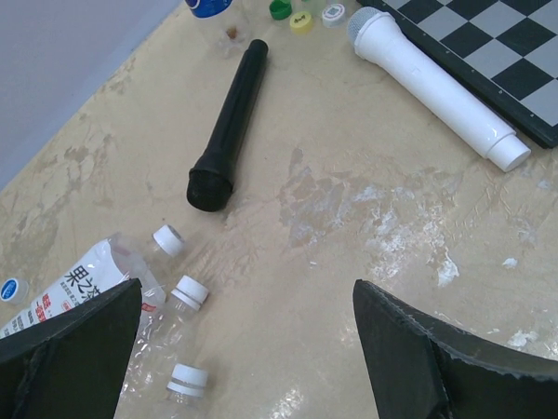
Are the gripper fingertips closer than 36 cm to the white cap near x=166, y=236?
Yes
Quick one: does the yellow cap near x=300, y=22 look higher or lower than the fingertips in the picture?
The yellow cap near x=300, y=22 is higher in the picture.
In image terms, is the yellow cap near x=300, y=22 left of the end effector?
No
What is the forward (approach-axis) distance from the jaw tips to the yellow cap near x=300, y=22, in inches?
16.6 in or so.
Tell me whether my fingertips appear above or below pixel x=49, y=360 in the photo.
In the photo, the fingertips are above pixel x=49, y=360.
